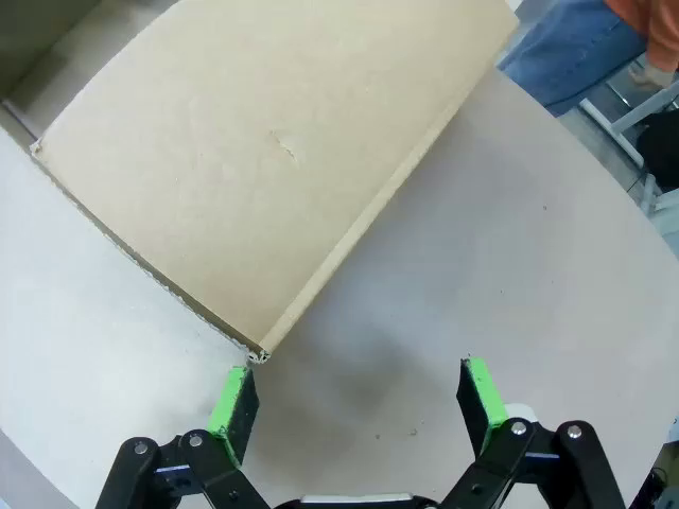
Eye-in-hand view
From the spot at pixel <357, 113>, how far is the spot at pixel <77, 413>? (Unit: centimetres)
18.0 cm
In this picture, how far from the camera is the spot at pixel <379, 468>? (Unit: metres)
0.238 m
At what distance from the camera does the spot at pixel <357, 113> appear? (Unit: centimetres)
14.8 cm
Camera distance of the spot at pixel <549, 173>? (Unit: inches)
11.5 in
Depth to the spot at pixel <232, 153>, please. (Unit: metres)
0.132 m
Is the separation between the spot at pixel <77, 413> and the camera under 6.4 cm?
No
